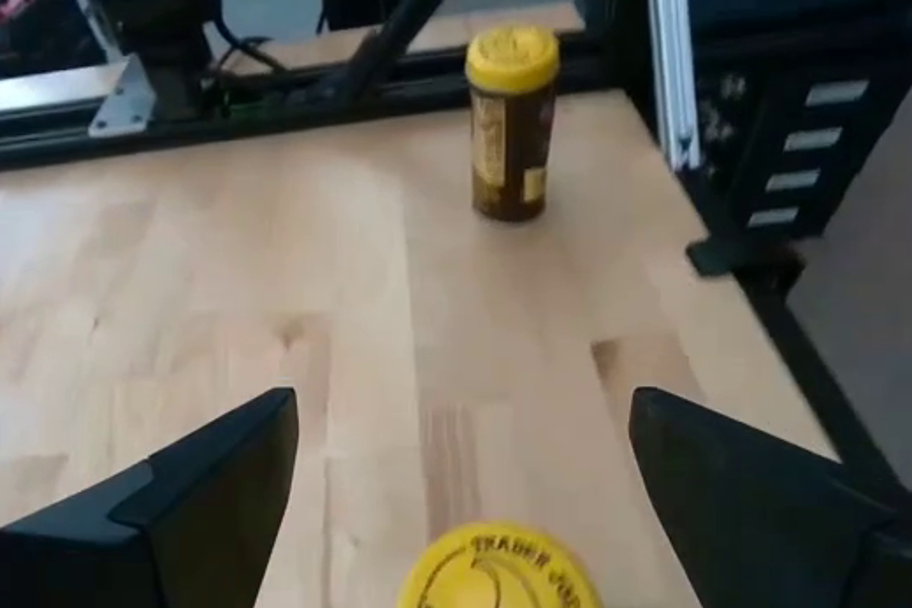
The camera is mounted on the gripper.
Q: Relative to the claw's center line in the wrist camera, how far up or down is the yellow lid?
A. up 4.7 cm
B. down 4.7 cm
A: B
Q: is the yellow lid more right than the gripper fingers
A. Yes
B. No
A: A
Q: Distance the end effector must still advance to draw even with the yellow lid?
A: 0.8 cm.
